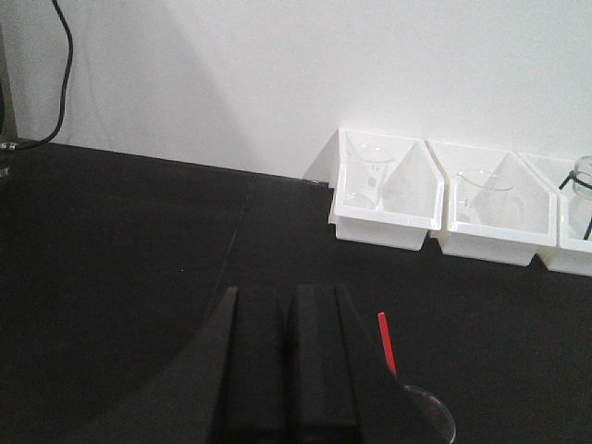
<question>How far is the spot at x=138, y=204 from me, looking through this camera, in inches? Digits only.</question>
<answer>27.9</answer>
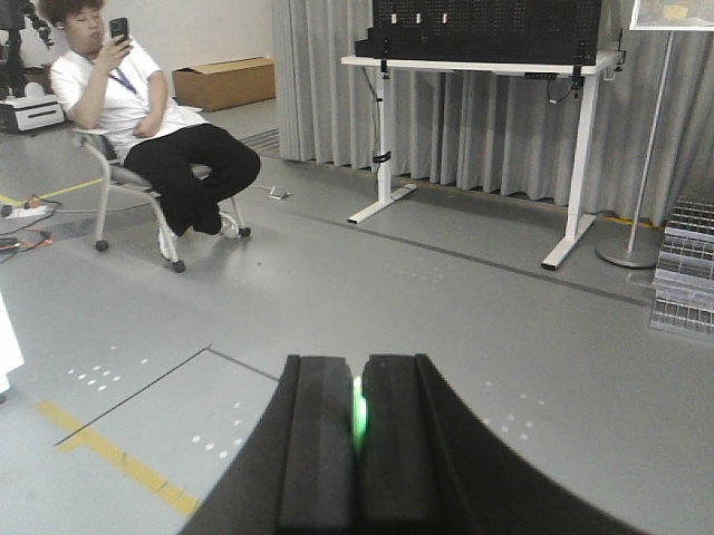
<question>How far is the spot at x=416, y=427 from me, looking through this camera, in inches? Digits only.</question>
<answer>3.7</answer>
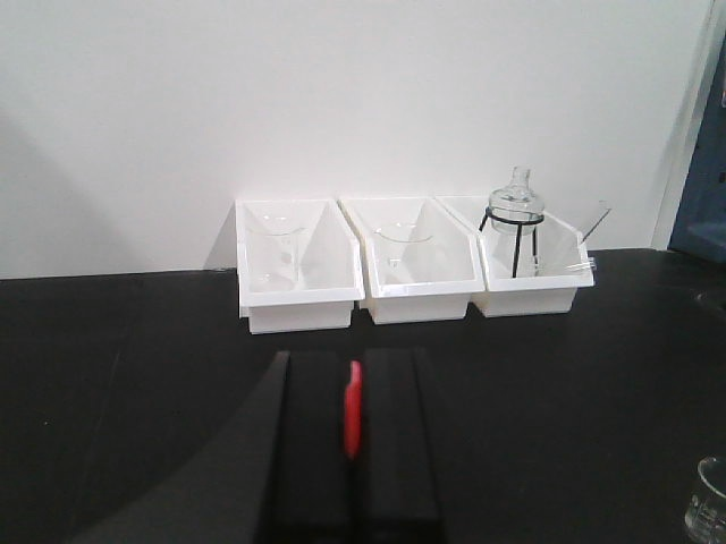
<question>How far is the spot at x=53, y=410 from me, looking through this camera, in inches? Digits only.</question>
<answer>21.8</answer>
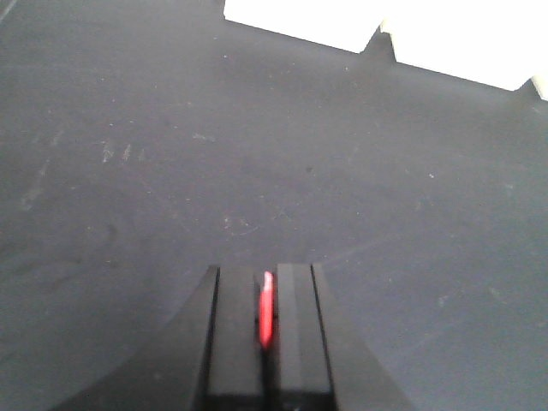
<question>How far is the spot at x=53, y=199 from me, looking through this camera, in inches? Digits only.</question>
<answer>9.1</answer>
